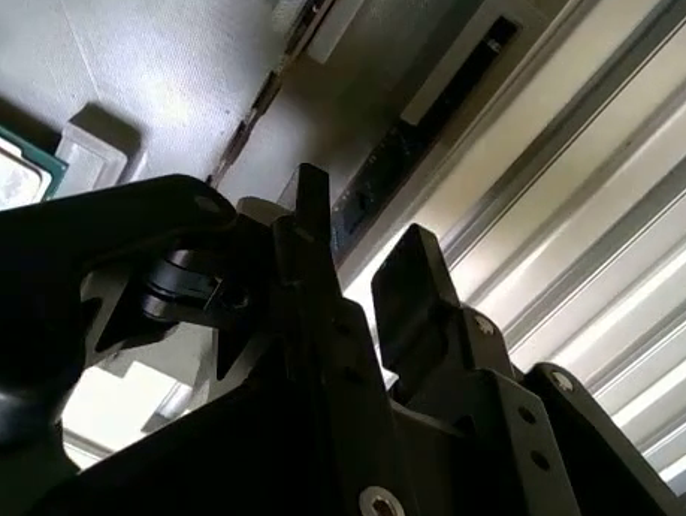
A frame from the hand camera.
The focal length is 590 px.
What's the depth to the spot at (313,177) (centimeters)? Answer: 13.7
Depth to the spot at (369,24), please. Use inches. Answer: 5.8
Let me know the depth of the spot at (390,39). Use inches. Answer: 5.8
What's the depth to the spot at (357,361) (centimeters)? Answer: 8.4
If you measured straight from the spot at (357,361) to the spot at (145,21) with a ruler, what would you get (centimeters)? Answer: 10.8
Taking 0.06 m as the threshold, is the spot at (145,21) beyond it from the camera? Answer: Yes
